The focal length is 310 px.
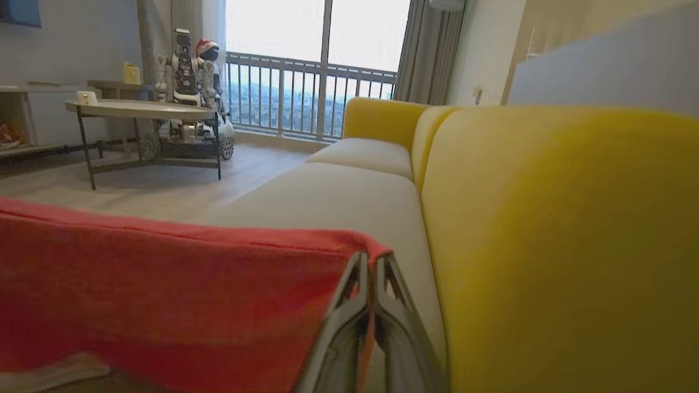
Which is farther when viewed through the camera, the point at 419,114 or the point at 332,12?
the point at 332,12

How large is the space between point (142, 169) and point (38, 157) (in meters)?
0.743

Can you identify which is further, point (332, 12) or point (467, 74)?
point (332, 12)

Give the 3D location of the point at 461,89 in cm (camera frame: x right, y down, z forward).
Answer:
(93.1, -88.4, 265.2)

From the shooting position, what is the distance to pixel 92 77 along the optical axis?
2.678m

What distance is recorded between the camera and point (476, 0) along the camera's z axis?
265.2 cm

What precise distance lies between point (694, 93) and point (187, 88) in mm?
2933

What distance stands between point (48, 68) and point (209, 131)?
1110 millimetres

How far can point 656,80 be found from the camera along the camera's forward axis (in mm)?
565

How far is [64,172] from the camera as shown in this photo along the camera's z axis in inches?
82.17

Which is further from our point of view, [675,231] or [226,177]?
[226,177]

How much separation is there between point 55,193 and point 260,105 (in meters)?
2.496

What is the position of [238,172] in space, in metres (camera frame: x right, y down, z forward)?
(-0.874, -0.183, 2.558)

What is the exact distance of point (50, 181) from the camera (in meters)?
1.892

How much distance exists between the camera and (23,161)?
2.187 m

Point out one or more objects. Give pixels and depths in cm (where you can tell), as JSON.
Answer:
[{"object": "garment", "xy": [152, 303]}, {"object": "low coffee table", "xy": [145, 110], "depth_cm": 182.6}]

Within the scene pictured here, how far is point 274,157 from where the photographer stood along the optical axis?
333.0 cm

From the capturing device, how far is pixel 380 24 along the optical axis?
3.545 metres
